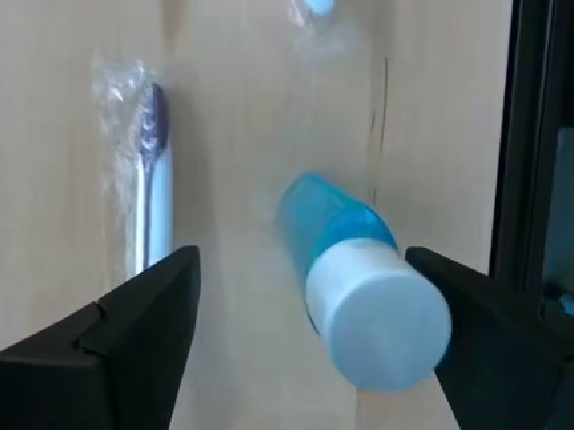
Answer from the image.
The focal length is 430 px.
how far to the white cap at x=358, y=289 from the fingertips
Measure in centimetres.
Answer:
About 3.8 centimetres.
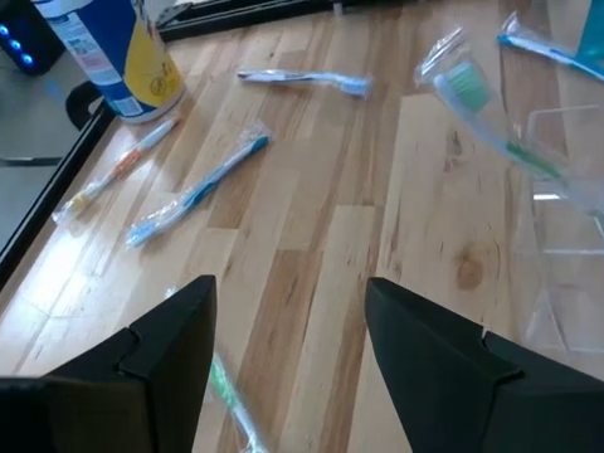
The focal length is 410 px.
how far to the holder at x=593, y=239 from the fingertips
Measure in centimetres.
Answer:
About 27.6 centimetres.
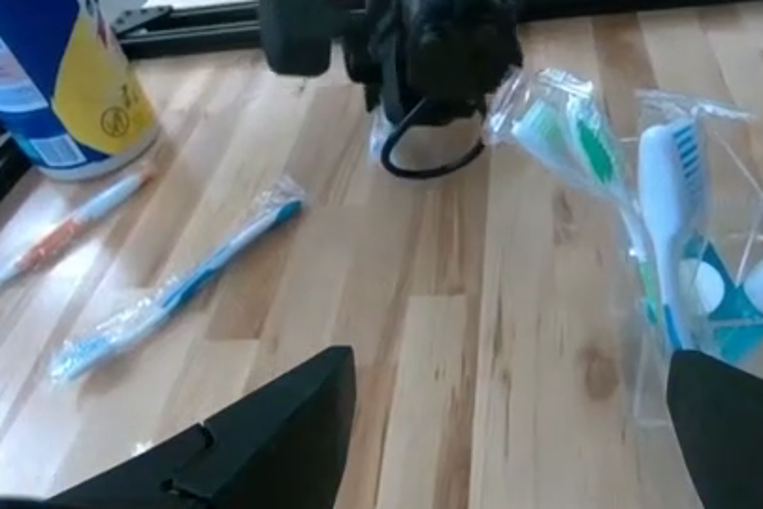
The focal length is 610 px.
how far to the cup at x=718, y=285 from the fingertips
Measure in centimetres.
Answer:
About 15.8 centimetres.
